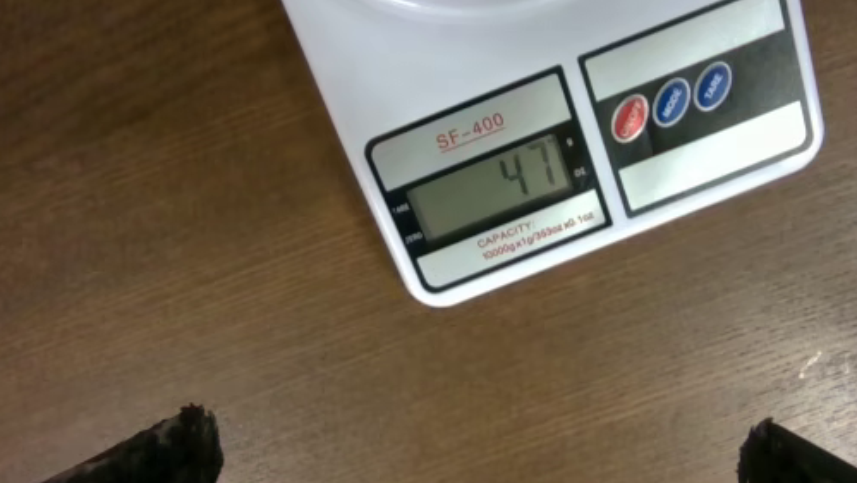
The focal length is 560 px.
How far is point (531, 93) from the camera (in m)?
0.178
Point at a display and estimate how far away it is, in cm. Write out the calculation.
Location: (514, 179)
Opposite edges: (416, 215), (562, 160)
Size in pixels = sqrt((562 - 416)^2 + (215 - 160)^2) = 156 px
True size ≈ 5.2 cm
Distance from the camera = focal length * true size / size in pixels = 560 * 5.2 / 156 = 18.7 cm
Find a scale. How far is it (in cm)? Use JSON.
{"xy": [567, 86], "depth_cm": 17.8}
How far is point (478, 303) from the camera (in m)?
0.211
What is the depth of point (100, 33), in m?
0.193
